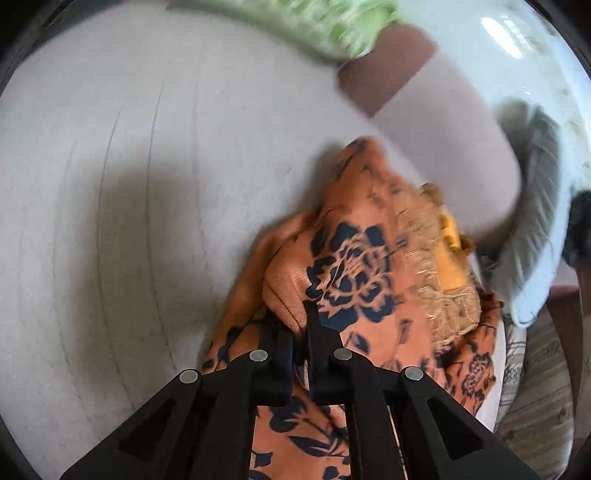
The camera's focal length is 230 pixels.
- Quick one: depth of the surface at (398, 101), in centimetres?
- Looks like 40.4 cm.
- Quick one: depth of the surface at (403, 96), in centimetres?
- Looks like 40.1 cm.
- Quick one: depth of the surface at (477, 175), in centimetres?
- Looks like 45.1 cm.
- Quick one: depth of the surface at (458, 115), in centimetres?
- Looks like 40.9 cm.
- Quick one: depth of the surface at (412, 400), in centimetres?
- Looks like 4.8 cm.
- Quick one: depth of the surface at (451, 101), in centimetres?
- Looks like 39.8 cm.
